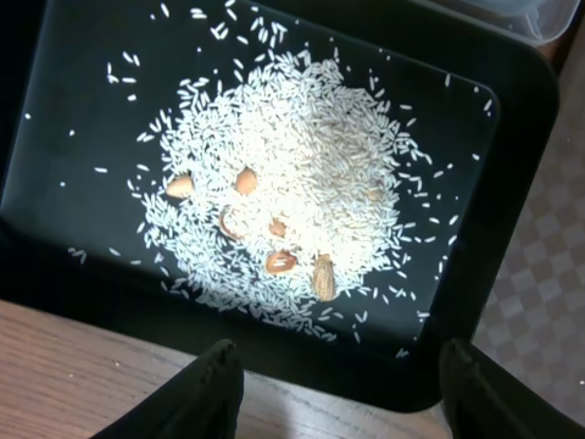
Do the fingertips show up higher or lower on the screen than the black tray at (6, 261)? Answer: lower
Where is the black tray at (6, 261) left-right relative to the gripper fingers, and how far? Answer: 179 mm left
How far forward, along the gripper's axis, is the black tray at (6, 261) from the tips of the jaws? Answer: 109 mm
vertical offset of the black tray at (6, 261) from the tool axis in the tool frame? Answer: 41 mm down
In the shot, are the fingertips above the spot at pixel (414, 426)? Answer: yes
